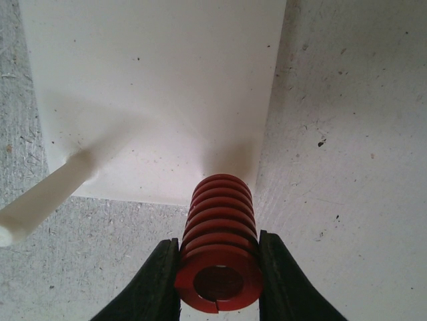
(1) Compute the norm of the vector from the surface at [231, 144] to the bare white peg seen at [40, 204]. Report lengths in centimeters. Reply in plain English.
Solution: Around 9.6 centimeters.
(2) what depth is the bare white peg seen at [40, 204] at
Report lengths in centimeters. Reply in plain English.
Solution: It's roughly 10.3 centimeters from the lens.
(3) How far is the white plate seen at [153, 80] from where the picture was taken, in centimeters? Reply in plain English.
Solution: It's 13.7 centimeters away.
(4) Hey, which is nearer the camera, the surface at [16, 46] or the surface at [415, 298]? Reply in plain English.
Solution: Going with the surface at [16, 46].
(5) Give the depth of the surface at [153, 23] relative to the camera. Report lengths in centimeters. Reply in plain English.
Solution: The surface at [153, 23] sits about 12.8 centimeters away.
(6) Need the closer of the surface at [21, 246] and the surface at [231, 144] to the camera. Reply in plain English.
Solution: Pretty sure it's the surface at [231, 144].
